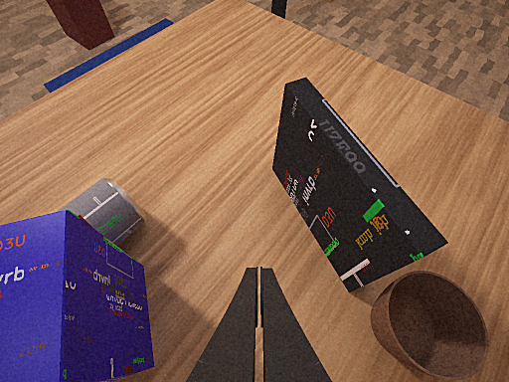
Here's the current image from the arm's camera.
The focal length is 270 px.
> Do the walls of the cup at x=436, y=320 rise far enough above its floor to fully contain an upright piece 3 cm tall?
yes
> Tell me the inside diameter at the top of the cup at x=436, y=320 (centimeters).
6 cm
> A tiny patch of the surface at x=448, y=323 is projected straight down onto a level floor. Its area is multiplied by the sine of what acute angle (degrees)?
12°
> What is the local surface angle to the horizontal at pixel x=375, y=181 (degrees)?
0°
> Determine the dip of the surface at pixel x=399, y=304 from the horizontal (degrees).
0°
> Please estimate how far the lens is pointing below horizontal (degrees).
61°
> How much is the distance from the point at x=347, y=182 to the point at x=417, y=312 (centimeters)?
14 cm
